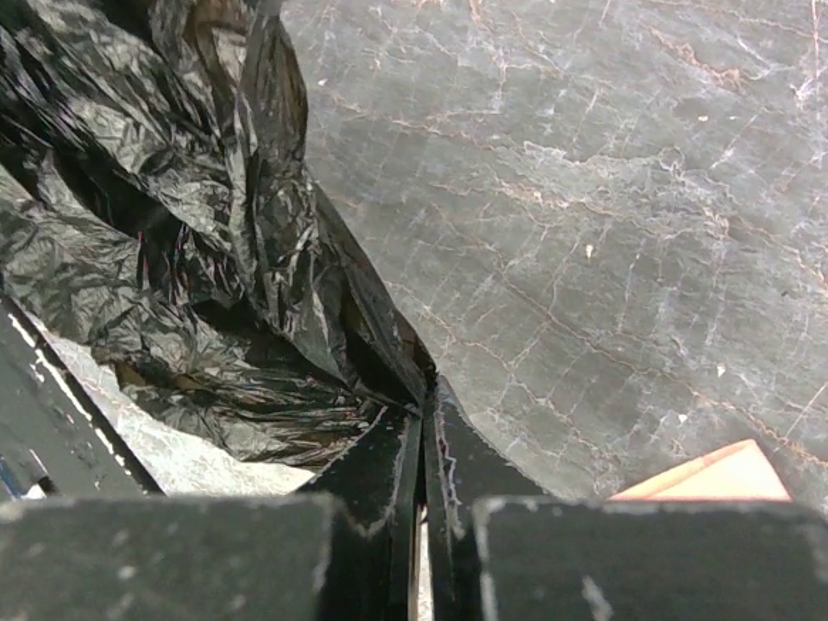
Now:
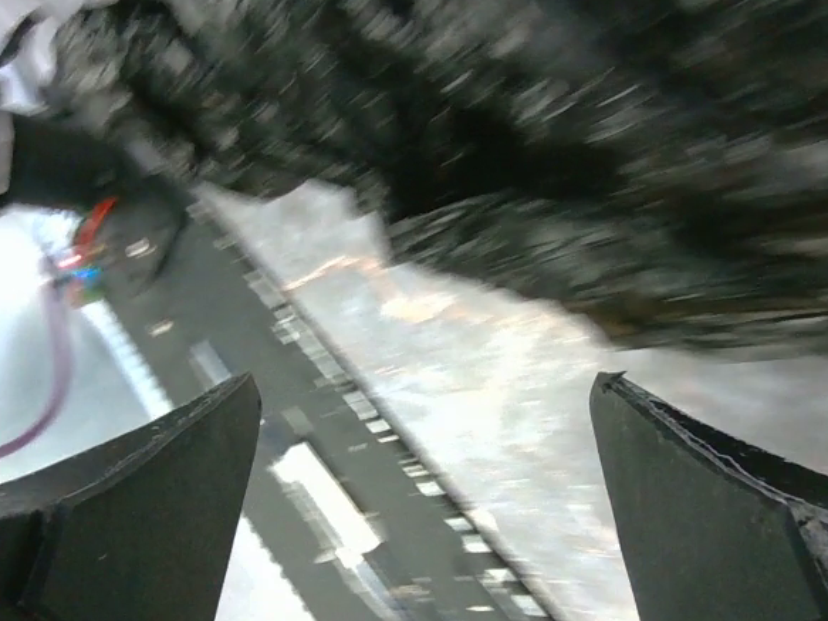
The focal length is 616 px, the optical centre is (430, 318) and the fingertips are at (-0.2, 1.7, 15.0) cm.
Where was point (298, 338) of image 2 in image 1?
[50, 378]
